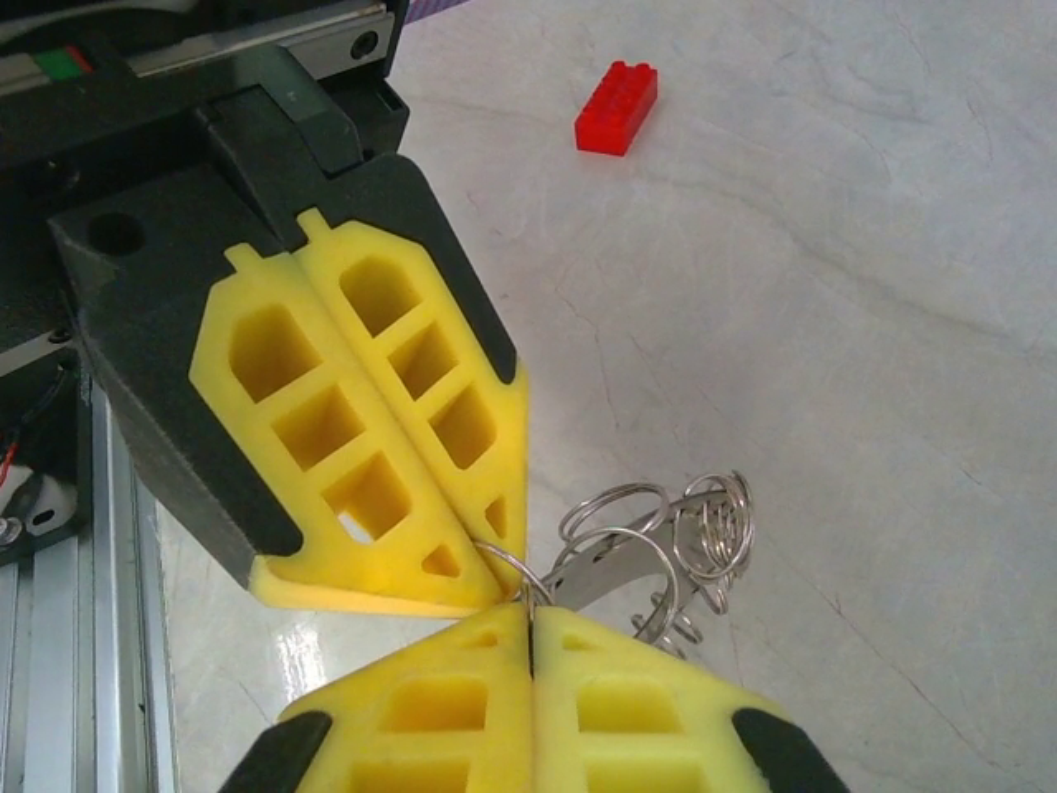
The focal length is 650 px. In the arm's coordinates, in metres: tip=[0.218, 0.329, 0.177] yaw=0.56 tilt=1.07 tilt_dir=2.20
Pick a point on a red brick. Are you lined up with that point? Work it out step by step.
Red brick: at (616, 106)
Where the gripper would land if it went straight down: (589, 763)
Gap right in the image ≈ 0.039 m
Gap up in the image ≈ 0.346 m
Image right, in the arm's axes = (cos(yaw), sin(yaw)) = (cos(0.56), sin(0.56)) = (0.847, 0.531)
Image up, in the arm's axes = (-sin(yaw), cos(yaw)) = (-0.531, 0.847)
Move = gap right * image right + gap up * image up = 0.039 * (0.847, 0.531) + 0.346 * (-0.531, 0.847) = (-0.151, 0.314) m
Goal = tip + move = (0.218, 0.329) + (-0.151, 0.314) = (0.067, 0.643) m
Length of the move = sqrt((-0.151)^2 + 0.314^2) = 0.348 m
Lined up (within 0.02 m)? 0.348 >= 0.02, so no
